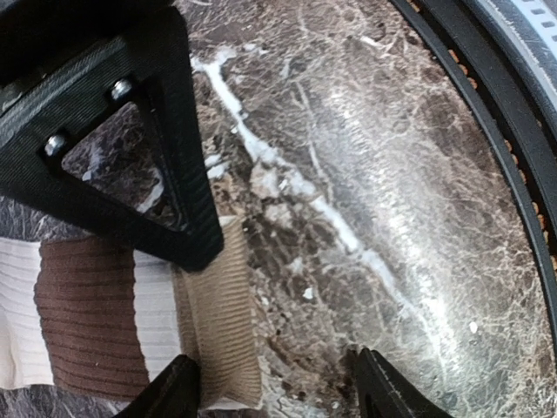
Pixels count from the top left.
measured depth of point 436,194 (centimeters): 10.6
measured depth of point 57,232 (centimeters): 12.4
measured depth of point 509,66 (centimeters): 10.9
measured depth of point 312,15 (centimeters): 12.5
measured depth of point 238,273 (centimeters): 10.8
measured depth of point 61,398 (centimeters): 11.0
